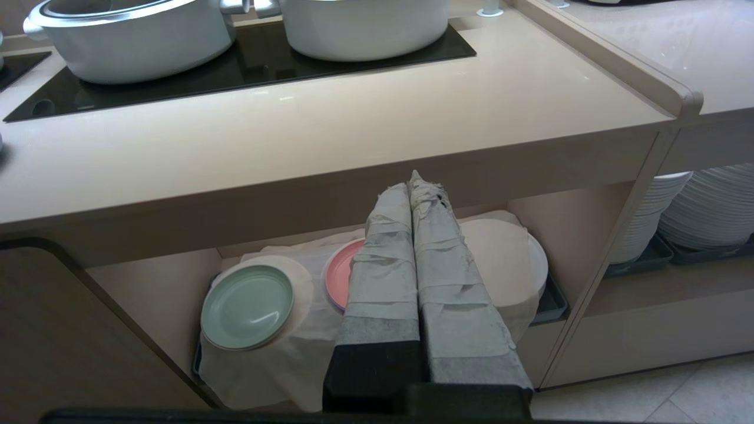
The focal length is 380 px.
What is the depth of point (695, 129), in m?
0.477
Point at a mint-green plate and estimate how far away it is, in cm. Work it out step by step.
Location: (247, 308)
Endpoints: (203, 306), (292, 308)
Span in the image = sqrt((292 - 203)^2 + (308 - 306)^2) = 89 px
Actual span: about 19.0 cm
Depth = focal length * actual span / span in the image = 380 * 19.0 / 89 = 81.1 cm
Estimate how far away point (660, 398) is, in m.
1.039
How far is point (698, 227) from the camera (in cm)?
85.5
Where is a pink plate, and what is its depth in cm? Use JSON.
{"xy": [339, 264], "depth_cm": 84.3}
